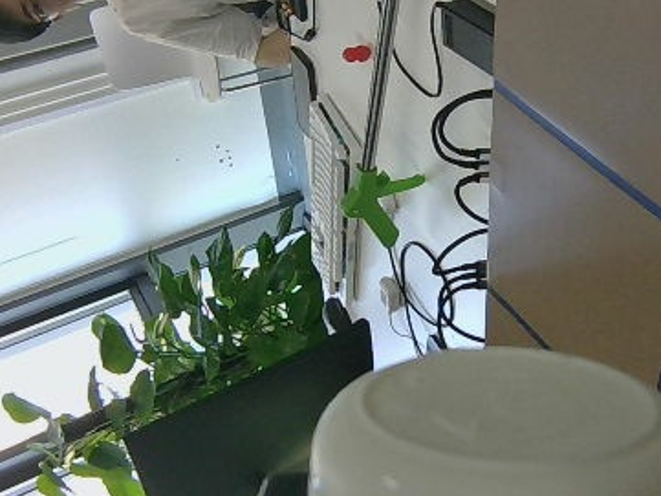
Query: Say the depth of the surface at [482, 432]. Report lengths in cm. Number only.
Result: 11.7
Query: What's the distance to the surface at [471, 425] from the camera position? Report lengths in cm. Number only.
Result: 11.9
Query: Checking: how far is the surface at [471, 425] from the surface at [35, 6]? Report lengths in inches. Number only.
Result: 58.5
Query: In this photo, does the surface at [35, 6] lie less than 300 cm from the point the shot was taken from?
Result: yes
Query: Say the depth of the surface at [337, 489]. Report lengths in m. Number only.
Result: 0.116
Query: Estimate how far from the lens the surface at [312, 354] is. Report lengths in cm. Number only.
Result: 106.2
